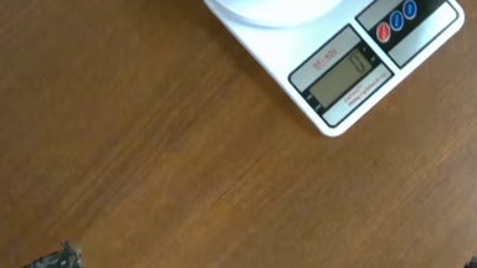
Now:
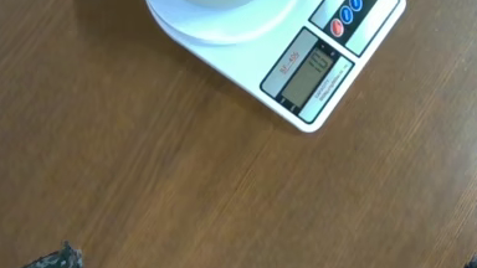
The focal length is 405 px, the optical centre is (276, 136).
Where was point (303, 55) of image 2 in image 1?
[341, 54]
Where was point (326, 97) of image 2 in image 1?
[355, 103]
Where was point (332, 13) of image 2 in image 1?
[382, 15]
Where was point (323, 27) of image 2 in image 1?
[369, 29]
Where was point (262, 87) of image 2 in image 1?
[291, 78]
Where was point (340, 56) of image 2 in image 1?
[381, 63]
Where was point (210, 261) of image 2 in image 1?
[198, 246]
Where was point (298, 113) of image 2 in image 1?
[322, 114]
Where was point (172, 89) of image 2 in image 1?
[198, 61]
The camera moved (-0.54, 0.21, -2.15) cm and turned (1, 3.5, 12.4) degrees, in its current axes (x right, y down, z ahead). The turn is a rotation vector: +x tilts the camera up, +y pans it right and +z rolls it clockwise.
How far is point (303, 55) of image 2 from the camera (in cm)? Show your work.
In image 1: (341, 54)
Lens distortion: small
Without the rotation = (341, 54) rotated by (-1, -3.5, -12.4) degrees = (298, 53)
Shift in x = 298 - 303 = -5 px, too small to triangulate
Estimated depth: about 34.7 cm
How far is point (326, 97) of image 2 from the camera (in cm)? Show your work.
In image 1: (355, 103)
Lens distortion: small
Without the rotation = (355, 103) rotated by (-1, -3.5, -12.4) degrees = (322, 97)
Shift in x = 322 - 326 = -4 px, too small to triangulate
Estimated depth: about 34.6 cm
